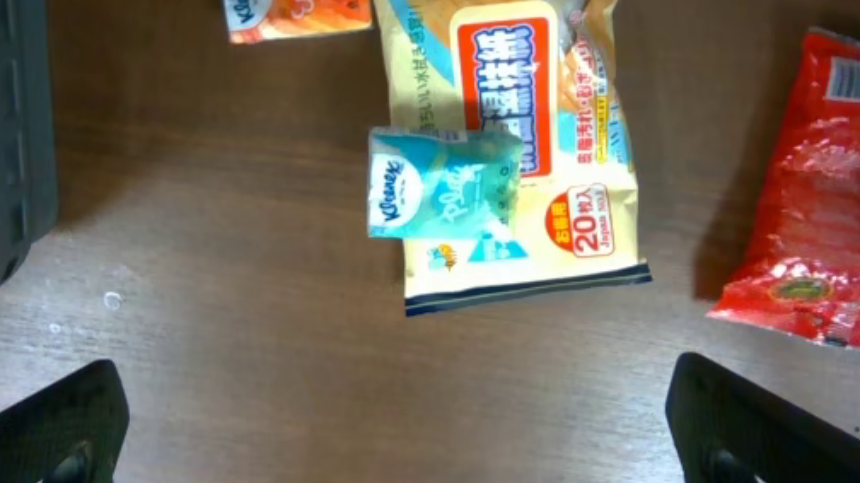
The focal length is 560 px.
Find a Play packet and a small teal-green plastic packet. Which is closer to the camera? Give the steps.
Play packet: pixel (836, 279), depth ≈ 30.0 cm
Small teal-green plastic packet: pixel (442, 173), depth ≈ 26.3 cm
Comparison: 26.3 < 30.0
Answer: small teal-green plastic packet
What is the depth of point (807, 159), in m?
0.290
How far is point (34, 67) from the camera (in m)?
0.303
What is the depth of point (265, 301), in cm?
35.2
